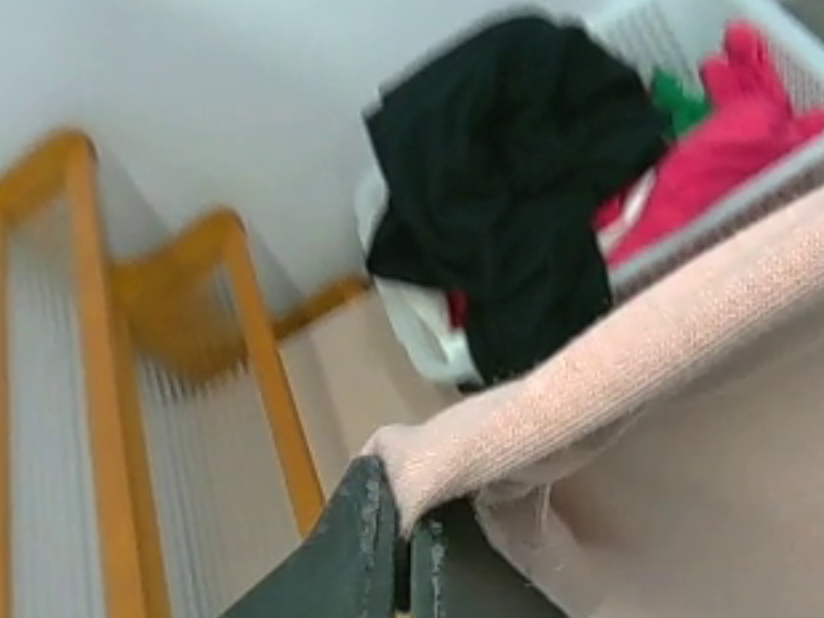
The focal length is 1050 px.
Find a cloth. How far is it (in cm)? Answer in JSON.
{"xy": [510, 134], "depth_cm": 67.3}
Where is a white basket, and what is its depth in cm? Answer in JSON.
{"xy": [665, 27], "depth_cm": 84.3}
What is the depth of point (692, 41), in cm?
83.7
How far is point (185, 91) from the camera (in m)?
0.82
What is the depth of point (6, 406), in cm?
64.6
